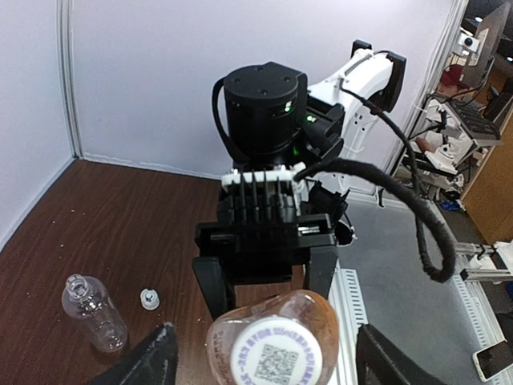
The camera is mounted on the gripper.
[request] How far forward must the end effector still travel before its fingertips draw level with the bottle at pixel [88, 304] in centimeters?
[reply] Roughly 13.1 cm
[request] teleop check: sideways distance from claw to the bottle at pixel [88, 304] in centimeters?
[reply] Left 22.3 cm
[request] How far do I shift left or right to line up with the white cap at pixel [275, 350] in centimeters?
[reply] Right 0.3 cm
